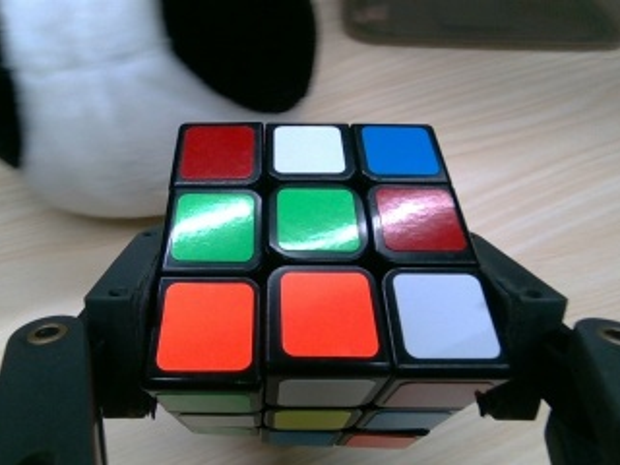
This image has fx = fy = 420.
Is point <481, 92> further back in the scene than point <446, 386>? yes
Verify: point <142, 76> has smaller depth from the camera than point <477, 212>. yes
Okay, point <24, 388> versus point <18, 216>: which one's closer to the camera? point <24, 388>
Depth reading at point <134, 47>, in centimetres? approximately 13.1 centimeters
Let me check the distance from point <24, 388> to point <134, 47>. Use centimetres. approximately 11.6 centimeters
